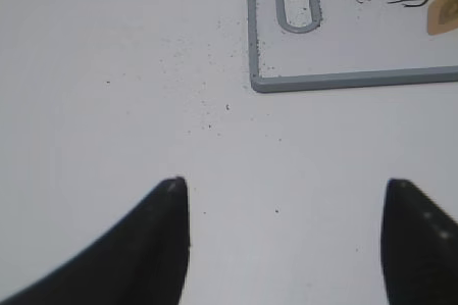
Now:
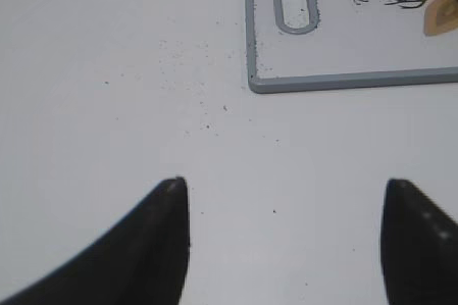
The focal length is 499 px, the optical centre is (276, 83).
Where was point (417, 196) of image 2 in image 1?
on the gripper
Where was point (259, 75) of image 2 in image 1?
[261, 75]
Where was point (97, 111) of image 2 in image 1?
[99, 111]
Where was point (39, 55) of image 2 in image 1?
[41, 55]
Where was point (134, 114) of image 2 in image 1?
[136, 114]
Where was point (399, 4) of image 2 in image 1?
[402, 3]
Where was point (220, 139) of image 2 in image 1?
[223, 138]
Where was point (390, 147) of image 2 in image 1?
[393, 146]
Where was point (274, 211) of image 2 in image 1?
[277, 211]
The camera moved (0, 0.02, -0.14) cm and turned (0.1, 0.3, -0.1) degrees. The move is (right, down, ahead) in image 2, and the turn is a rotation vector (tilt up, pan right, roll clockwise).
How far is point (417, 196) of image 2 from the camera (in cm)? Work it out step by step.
Match in image 1: it moves with the camera, so can't triangulate
Estimated depth ≈ 10.7 cm
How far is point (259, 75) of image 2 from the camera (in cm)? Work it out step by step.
Match in image 1: (261, 75)
Lens distortion: small
Corrected for the turn = (261, 75) rotated by (-0.1, -0.3, 0.1) degrees = (258, 76)
Parallax in x = 258 − 259 = -1 px, too small to triangulate
Estimated depth ≈ 43.5 cm
